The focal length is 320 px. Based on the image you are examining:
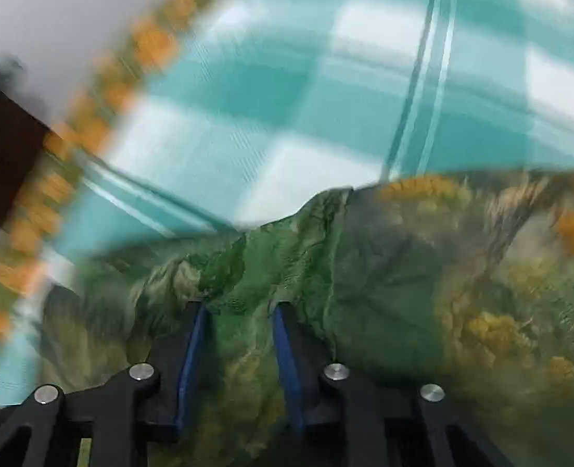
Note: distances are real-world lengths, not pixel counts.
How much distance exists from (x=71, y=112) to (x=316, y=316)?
368 mm

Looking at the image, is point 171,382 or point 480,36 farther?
point 480,36

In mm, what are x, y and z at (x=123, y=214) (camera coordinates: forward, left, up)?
(214, 119, 14)

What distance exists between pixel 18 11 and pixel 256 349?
5.685ft

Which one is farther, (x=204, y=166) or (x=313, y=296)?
(x=204, y=166)

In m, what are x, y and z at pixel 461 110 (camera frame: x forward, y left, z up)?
(0.173, -0.115, 0.076)

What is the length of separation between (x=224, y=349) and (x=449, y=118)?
17.9 centimetres

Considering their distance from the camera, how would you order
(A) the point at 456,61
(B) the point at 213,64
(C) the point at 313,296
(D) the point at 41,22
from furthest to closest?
(D) the point at 41,22 > (B) the point at 213,64 > (A) the point at 456,61 > (C) the point at 313,296

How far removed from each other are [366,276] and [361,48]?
7.07 inches

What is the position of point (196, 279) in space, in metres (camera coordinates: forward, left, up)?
(0.127, 0.036, -0.019)

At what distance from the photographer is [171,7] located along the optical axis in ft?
1.081

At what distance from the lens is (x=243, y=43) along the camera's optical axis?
246 millimetres

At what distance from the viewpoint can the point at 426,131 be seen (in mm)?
175

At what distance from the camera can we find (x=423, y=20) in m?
0.204

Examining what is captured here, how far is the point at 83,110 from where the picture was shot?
29.0 cm

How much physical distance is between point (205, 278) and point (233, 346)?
32 millimetres

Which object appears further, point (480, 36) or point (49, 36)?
point (49, 36)

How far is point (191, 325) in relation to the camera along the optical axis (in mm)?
101

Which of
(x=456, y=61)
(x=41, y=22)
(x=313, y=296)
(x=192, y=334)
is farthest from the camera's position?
(x=41, y=22)

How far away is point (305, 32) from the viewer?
0.231 metres

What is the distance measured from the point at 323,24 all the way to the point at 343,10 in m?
0.027

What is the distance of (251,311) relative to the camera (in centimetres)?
11.6

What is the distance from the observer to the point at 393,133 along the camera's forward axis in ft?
0.591
